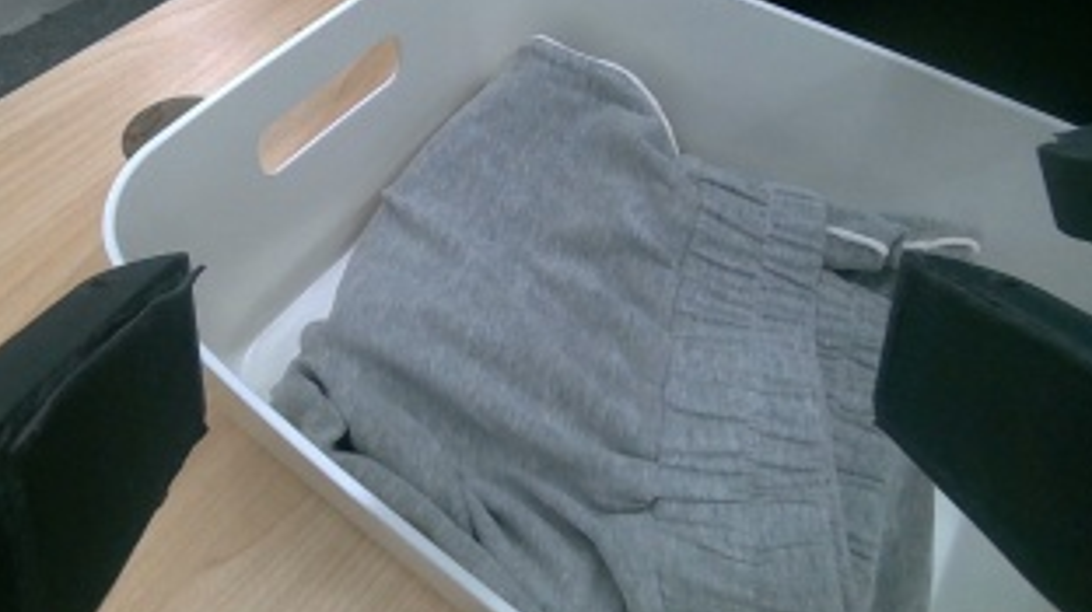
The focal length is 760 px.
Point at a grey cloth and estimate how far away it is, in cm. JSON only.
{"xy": [582, 372], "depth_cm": 22.1}
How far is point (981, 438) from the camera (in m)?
0.079
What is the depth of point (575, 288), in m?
0.247
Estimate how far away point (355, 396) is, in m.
0.227
